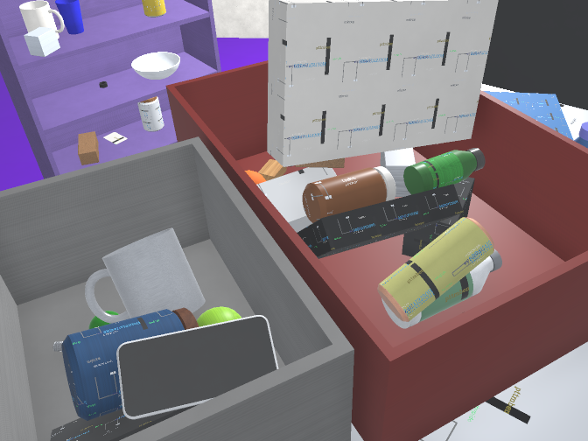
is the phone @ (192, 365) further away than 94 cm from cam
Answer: no
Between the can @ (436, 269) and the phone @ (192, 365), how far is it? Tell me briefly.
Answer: The vector from the phone @ (192, 365) to the can @ (436, 269) has a length of 27.6 cm.
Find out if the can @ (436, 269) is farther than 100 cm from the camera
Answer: no
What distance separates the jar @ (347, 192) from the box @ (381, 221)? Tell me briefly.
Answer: distance from the jar @ (347, 192) to the box @ (381, 221) is roughly 10.7 cm
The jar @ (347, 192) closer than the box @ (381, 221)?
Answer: no
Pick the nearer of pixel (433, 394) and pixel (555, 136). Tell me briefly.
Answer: Between pixel (433, 394) and pixel (555, 136), the one more in the foreground is pixel (433, 394).
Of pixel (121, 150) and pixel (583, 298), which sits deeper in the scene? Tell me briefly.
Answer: Of pixel (121, 150) and pixel (583, 298), the camera is farther from pixel (121, 150).
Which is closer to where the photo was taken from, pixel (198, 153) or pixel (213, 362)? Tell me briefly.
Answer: Comparing pixel (198, 153) with pixel (213, 362), the nearer to the camera is pixel (213, 362).
